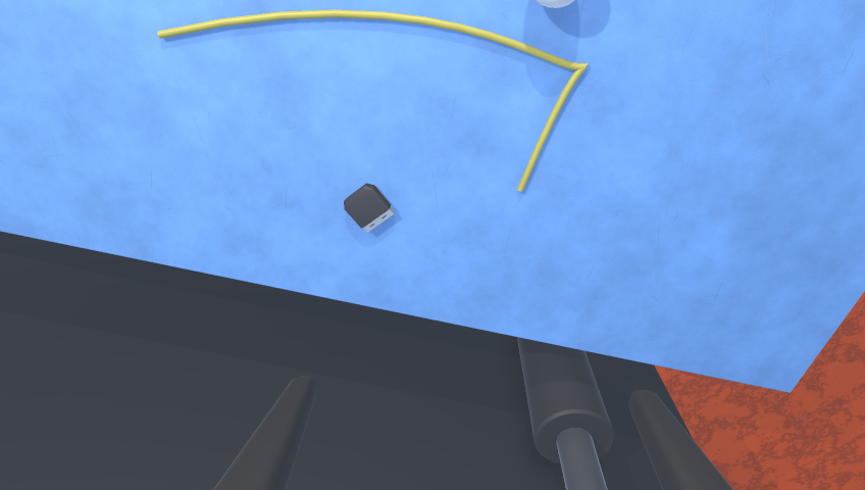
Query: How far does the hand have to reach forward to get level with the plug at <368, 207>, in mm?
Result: 310 millimetres
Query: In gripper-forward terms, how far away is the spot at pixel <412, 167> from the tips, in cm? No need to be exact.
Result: 32 centimetres
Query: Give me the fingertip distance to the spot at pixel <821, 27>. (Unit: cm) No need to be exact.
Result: 43 centimetres
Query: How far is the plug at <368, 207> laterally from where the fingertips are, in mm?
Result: left: 81 millimetres
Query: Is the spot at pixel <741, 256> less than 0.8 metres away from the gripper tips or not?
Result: yes
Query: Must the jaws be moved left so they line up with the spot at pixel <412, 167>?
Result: yes
